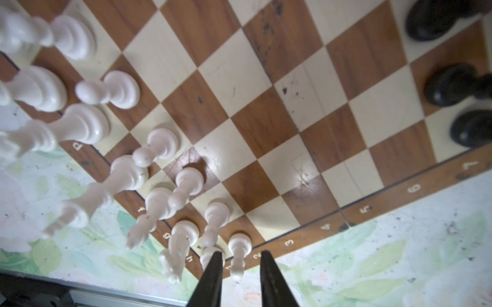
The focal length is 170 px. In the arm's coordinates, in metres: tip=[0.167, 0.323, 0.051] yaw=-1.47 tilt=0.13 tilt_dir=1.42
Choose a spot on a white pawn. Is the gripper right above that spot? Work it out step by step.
White pawn: pixel (240, 245)
Where the gripper would land: (243, 228)
Offset right in the picture ≈ -0.001 m
Offset up in the picture ≈ -0.010 m
Picture right, in the arm's axes = (cos(yaw), sin(yaw)) = (cos(-1.47), sin(-1.47)) = (0.101, -0.995)
Picture up, in the arm's axes = (-sin(yaw), cos(yaw)) = (0.995, 0.101)
Move = offset right × picture right + offset up × picture up = -0.001 × (0.101, -0.995) + (-0.010) × (0.995, 0.101) = (-0.010, 0.000) m
Goal = tip + move = (0.167, 0.323) + (-0.010, 0.000) = (0.157, 0.323) m
Distance to move = √((-0.010)² + 0.000²) = 0.010 m
Lined up (within 0.02 m)? 0.010 < 0.02, so yes
